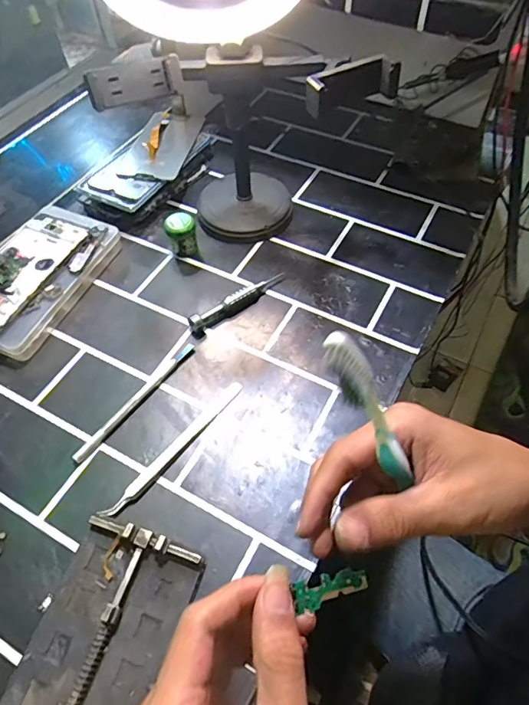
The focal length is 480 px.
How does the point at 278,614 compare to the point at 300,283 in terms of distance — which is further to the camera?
the point at 300,283

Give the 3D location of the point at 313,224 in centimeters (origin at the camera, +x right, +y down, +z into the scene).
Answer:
(5.6, -14.7, 54.7)

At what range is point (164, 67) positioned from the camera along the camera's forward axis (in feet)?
1.304

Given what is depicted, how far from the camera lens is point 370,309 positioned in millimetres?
469

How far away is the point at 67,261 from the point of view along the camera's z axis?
47.4 centimetres

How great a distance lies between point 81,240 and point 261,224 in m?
0.187

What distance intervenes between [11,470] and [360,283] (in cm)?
35.9

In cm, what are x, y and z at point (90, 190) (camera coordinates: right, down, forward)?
(-19.2, -17.9, 52.8)

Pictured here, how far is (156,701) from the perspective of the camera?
182 millimetres

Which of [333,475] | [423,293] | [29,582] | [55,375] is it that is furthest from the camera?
[423,293]

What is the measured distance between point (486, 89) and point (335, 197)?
23.6cm

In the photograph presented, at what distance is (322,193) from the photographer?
569mm

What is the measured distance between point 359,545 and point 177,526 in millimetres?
177

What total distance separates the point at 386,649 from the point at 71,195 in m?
0.613

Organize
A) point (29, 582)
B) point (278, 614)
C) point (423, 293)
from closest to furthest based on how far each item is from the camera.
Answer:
point (278, 614) < point (29, 582) < point (423, 293)

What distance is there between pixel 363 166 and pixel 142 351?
0.390 m

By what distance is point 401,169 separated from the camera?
1.869 ft

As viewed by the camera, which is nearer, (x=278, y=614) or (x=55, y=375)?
(x=278, y=614)

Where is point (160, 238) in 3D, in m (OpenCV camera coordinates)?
(-0.115, -0.126, 0.530)

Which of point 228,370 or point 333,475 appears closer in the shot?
point 333,475

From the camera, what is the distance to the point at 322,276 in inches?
19.47

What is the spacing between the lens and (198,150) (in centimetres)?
58.7

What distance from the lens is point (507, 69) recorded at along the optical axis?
54.0 centimetres
